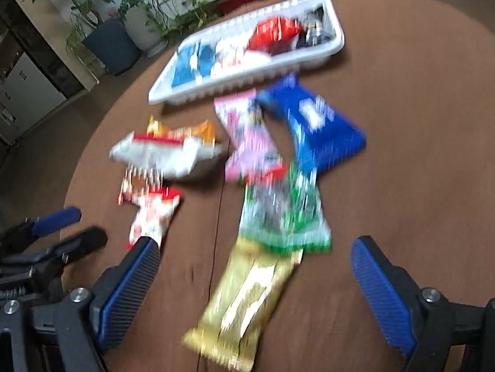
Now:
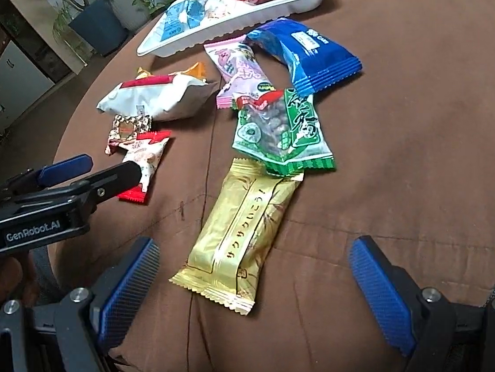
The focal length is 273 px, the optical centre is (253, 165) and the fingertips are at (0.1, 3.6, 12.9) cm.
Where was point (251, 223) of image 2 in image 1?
[253, 297]
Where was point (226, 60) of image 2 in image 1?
[235, 124]
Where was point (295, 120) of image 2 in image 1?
[297, 198]
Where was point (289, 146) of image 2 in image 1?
[291, 226]
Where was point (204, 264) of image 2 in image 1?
[212, 329]
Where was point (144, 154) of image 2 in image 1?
[156, 210]
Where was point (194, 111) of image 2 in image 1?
[203, 174]
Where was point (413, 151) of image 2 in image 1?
[404, 235]
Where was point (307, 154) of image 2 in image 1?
[306, 234]
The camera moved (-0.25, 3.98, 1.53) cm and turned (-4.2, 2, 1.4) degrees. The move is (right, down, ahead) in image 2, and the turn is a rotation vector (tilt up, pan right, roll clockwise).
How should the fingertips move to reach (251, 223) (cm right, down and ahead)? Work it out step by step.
Same point in image 1: (253, 297)
Lens distortion: too large to triangulate
Depth by eye ≈ 14.6 cm
Right of the camera = (x - centre x) * depth / focal length = (251 - 253) * 14.6 / 273 = -0.1 cm
Down from the camera = (y - centre y) * depth / focal length = (223 - 165) * 14.6 / 273 = 3.1 cm
Offset = (right, down, depth) - fingertips = (-0.1, 3.1, 14.6) - (0.1, 3.6, 12.9) = (-0.2, -0.5, 1.7) cm
Between the fingers? no
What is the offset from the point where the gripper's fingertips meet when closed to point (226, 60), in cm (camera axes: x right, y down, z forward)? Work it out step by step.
Same point in image 1: (235, 124)
Lens distortion: too large to triangulate
Depth by eye ≈ 23.6 cm
Right of the camera ≈ -2.4 cm
Down from the camera ≈ -9.6 cm
Offset = (right, down, depth) - fingertips = (-2.4, -9.6, 23.6) - (0.1, 3.6, 12.9) = (-2.5, -13.2, 10.7) cm
Between the fingers? no
